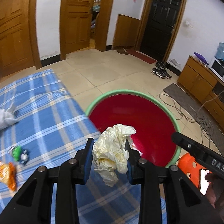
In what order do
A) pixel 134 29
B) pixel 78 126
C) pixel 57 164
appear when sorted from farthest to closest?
pixel 134 29 → pixel 78 126 → pixel 57 164

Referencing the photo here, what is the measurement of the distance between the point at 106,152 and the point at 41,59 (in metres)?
1.816

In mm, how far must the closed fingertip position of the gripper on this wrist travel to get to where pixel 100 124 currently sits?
206

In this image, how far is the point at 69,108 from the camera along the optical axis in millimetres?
214

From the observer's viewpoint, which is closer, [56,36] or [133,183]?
[133,183]

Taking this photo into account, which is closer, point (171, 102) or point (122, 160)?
point (122, 160)

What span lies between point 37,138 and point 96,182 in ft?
0.431

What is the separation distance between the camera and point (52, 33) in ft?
3.478

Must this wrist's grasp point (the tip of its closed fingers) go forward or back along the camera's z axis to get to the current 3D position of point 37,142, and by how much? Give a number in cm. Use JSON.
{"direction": "forward", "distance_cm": 2.3}

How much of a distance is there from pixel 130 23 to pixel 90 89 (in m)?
1.954

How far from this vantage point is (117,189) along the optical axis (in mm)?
129

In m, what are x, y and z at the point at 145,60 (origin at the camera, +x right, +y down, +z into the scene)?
(0.715, -1.075, 1.976)

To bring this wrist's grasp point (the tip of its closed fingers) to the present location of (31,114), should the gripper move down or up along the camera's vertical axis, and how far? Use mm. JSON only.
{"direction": "up", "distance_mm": 32}

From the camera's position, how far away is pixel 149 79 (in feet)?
4.797

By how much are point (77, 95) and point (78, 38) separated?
1.547 metres

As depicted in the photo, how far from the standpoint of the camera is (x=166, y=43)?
5.808ft

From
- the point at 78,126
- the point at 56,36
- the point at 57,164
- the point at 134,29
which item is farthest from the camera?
the point at 134,29

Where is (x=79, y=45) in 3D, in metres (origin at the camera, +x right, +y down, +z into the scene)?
(-0.675, -1.418, 1.844)

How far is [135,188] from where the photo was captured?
0.132 m

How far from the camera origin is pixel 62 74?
1.244m

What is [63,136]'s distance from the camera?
172mm

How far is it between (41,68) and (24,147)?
5.592 ft

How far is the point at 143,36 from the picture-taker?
6.995 feet

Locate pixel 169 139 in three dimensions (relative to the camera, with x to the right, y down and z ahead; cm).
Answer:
(15.7, 7.4, 25.1)

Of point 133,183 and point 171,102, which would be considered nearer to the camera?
point 133,183

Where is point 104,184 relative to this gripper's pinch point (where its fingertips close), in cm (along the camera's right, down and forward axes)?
(-0.7, 7.2, 0.2)

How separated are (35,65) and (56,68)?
1.712ft
